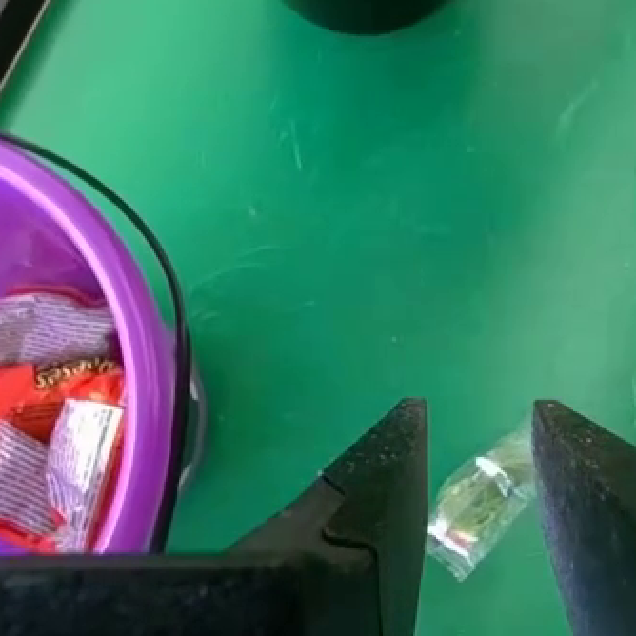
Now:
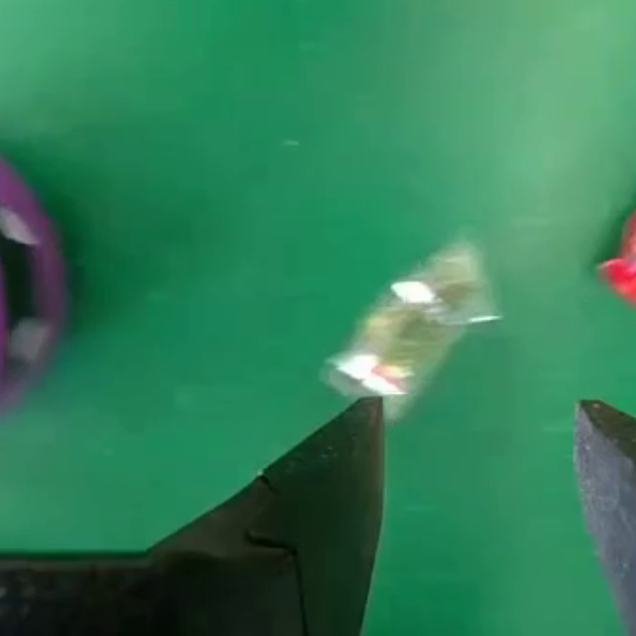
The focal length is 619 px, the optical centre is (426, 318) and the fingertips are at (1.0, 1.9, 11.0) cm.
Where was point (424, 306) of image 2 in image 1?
[492, 479]
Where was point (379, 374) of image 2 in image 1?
[450, 536]
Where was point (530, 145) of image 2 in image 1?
[585, 354]
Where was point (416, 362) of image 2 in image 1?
[481, 529]
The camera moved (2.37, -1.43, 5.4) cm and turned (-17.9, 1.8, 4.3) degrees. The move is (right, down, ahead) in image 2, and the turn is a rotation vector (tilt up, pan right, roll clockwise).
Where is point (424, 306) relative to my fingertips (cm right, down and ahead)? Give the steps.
In image 1: (492, 479)
Lens distortion: small
Without the rotation = (492, 479) rotated by (17.9, -1.8, -4.3) degrees = (475, 278)
Parallax in x = 475 - 424 = 51 px
Pixels from centre = 475 - 426 = 49 px
Depth = (focal length * move right - pixels from centre * move ahead) / parallax = (619 * 2.37 - 49 * 5.4) / 51 = (1467.03 - 264.6) / 51 = 1202.43 / 51 = 23.6 cm
Right of the camera = (x - centre x) * depth / focal length = (424 - 426) * 23.6 / 619 = -0.1 cm
Down from the camera = (y - centre y) * depth / focal length = (306 - 318) * 23.6 / 619 = -0.5 cm
Offset = (right, down, depth) - fingertips = (-0.1, -0.5, 23.6) - (1.0, 1.9, 11.0) = (-1.1, -2.4, 12.6) cm
Between the fingers? no
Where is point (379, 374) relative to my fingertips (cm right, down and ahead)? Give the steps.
In image 1: (450, 536)
Lens distortion: small
Without the rotation = (450, 536) rotated by (17.9, -1.8, -4.3) degrees = (438, 333)
Parallax in x = 438 - 379 = 59 px
Pixels from centre = 438 - 426 = 12 px
Depth = (focal length * move right - pixels from centre * move ahead) / parallax = (619 * 2.37 - 12 * 5.4) / 59 = (1467.03 - 64.8) / 59 = 1402.23 / 59 = 23.8 cm
Right of the camera = (x - centre x) * depth / focal length = (379 - 426) * 23.8 / 619 = -1.8 cm
Down from the camera = (y - centre y) * depth / focal length = (374 - 318) * 23.8 / 619 = 2.2 cm
Offset = (right, down, depth) - fingertips = (-1.8, 2.2, 23.8) - (1.0, 1.9, 11.0) = (-2.8, 0.3, 12.8) cm
Between the fingers? no
